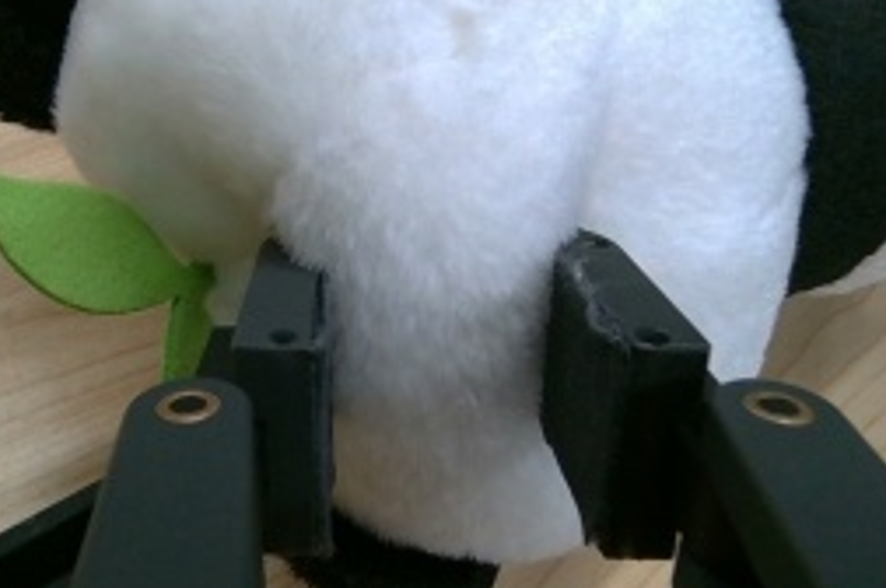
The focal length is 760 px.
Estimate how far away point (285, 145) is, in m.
0.09
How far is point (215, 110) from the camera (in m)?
0.10
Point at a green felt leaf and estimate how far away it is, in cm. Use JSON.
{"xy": [75, 243], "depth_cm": 12.0}
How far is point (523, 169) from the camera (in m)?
0.09
